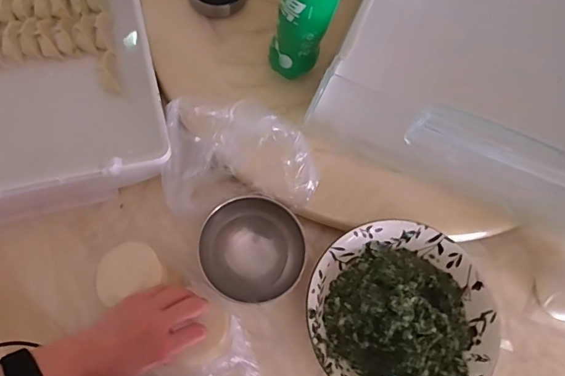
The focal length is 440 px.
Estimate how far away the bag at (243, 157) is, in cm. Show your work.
Edges: (162, 173), (318, 173)
Real span ≈ 18.4 cm
Span in pixels = 318 − 162 = 156 px
Distance = focal length × real span ÷ span in pixels = 440 × 18.4 ÷ 156 = 51.9 cm
